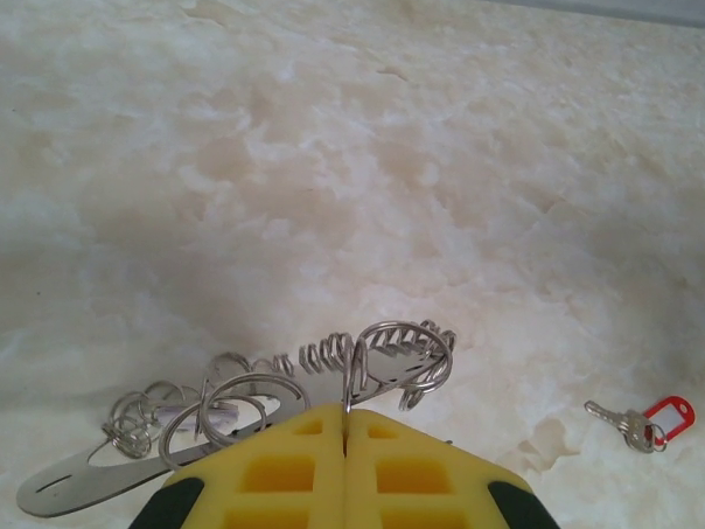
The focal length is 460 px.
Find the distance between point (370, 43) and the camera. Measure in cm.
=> 40.3 cm.
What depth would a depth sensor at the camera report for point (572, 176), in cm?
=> 41.3 cm.
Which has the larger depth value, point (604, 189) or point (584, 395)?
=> Point (604, 189).
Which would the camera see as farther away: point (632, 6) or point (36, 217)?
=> Point (632, 6).
